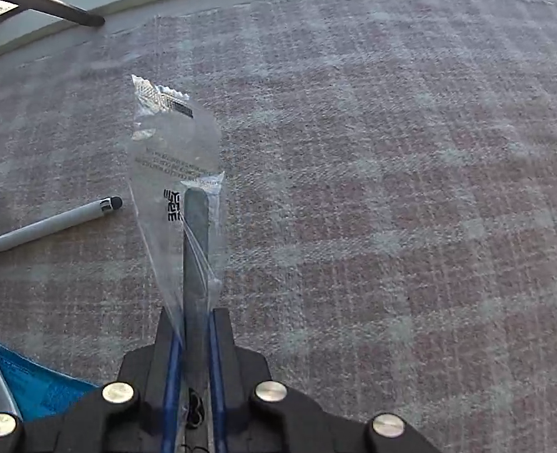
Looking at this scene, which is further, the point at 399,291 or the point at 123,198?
the point at 123,198

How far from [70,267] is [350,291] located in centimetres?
14.7

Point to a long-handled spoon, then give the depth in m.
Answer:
[195, 251], 0.108 m

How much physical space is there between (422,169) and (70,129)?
0.726ft

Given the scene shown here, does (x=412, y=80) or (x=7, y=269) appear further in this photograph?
(x=412, y=80)

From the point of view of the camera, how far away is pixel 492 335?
6.32 inches

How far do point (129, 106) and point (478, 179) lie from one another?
21.6cm

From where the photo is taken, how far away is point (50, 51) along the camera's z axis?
10.44 inches

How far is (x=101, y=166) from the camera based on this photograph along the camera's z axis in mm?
211

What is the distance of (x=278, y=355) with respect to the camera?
0.17 metres

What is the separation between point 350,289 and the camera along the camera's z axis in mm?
175

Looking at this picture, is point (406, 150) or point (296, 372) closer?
point (296, 372)

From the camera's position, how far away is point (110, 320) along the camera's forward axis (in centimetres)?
17.4

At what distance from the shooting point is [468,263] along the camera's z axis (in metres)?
0.17

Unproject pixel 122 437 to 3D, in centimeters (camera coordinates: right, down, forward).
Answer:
(-2.9, 4.3, 6.5)

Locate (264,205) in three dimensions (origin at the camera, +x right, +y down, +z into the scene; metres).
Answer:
(-0.007, -0.010, 0.194)

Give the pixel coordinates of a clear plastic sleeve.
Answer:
(178,157)

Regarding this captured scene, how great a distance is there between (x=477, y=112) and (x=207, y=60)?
0.18 m

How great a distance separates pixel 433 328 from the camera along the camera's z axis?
0.540 ft
